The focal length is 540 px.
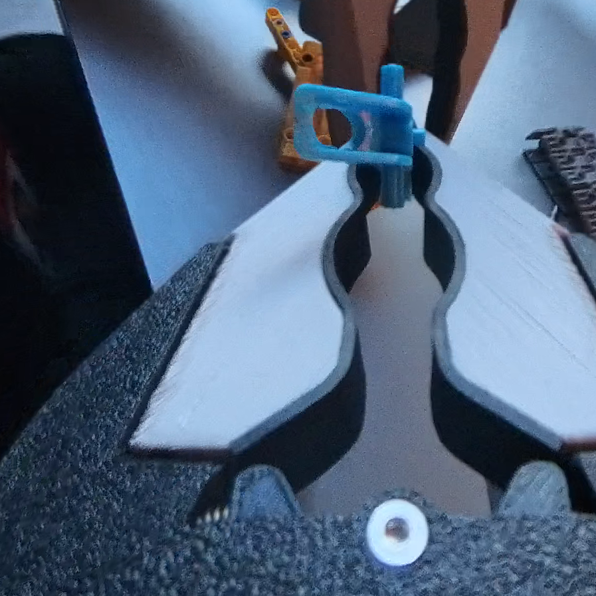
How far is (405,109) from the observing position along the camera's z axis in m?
0.101

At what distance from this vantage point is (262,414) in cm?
7.3

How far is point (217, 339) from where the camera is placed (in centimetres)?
8.3

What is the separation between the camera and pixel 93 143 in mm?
307

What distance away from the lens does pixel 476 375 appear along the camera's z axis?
0.072 m

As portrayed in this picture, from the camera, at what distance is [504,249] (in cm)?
8.8

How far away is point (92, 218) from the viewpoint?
11.57 inches

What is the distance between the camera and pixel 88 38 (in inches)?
10.67

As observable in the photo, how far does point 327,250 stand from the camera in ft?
0.308
